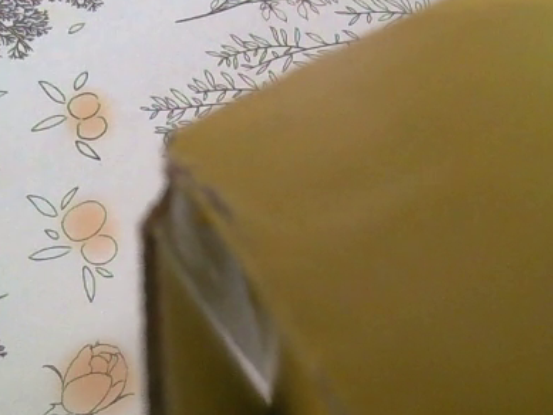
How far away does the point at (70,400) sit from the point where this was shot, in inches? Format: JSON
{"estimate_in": 5.7}

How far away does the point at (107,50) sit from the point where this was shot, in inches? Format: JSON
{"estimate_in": 7.1}

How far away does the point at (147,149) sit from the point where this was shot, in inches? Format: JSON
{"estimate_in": 6.6}

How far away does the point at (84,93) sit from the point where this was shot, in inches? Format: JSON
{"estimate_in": 6.9}

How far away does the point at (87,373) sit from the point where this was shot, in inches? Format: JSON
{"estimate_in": 5.8}

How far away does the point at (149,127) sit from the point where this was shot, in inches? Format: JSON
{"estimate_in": 6.7}

